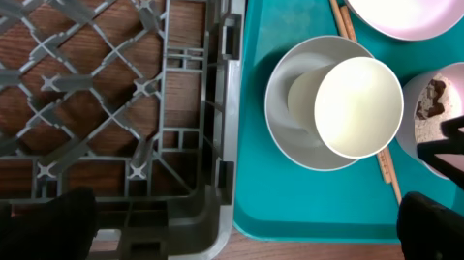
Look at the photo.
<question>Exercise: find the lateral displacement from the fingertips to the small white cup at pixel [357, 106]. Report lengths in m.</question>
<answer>Just about 0.084 metres right.</answer>
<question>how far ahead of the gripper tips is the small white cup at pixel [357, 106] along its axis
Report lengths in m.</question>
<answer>About 0.140 metres, forward only.</answer>
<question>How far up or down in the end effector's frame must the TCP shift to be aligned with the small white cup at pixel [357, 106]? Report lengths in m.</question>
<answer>Move the gripper 0.043 metres down.</answer>
